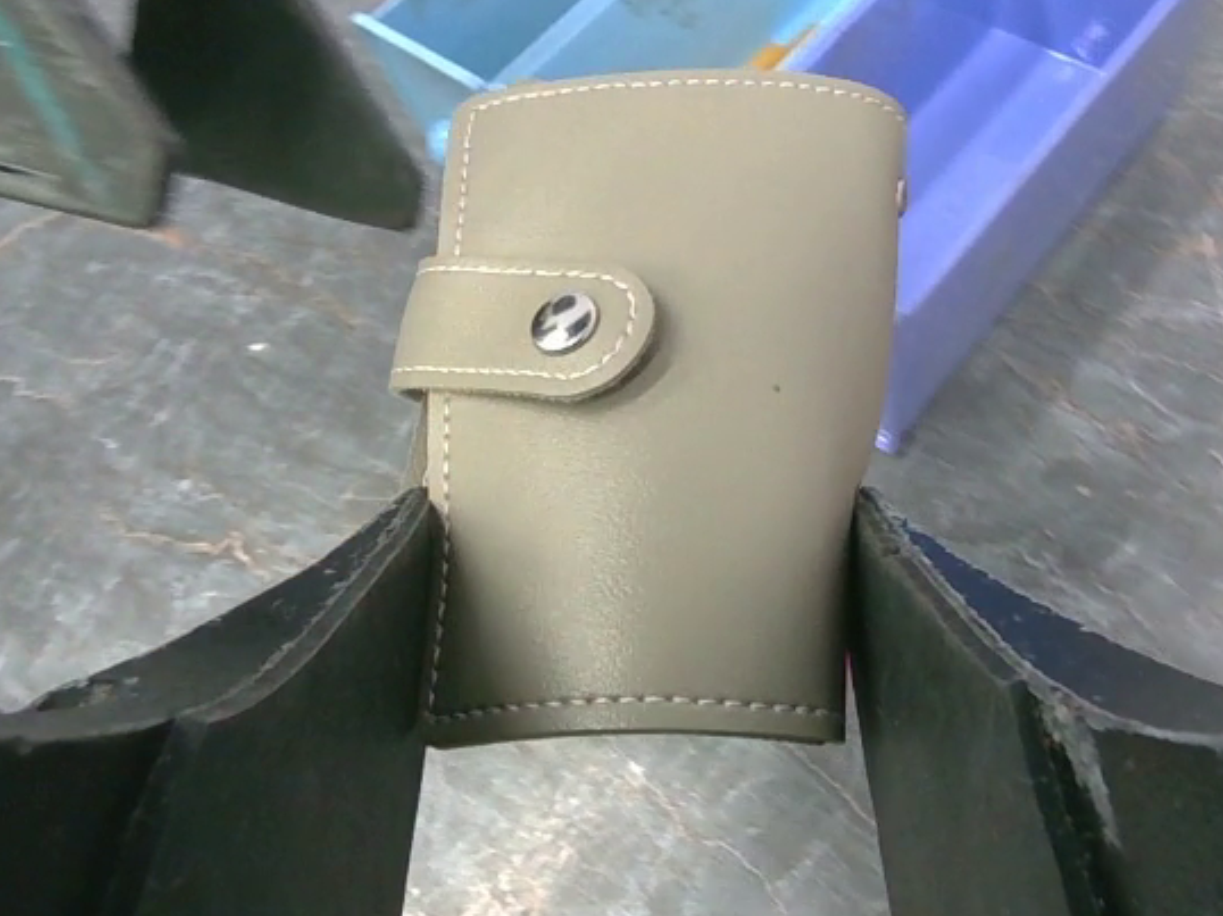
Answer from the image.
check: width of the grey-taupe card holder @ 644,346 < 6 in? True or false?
true
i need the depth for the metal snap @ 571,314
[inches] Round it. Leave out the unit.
5
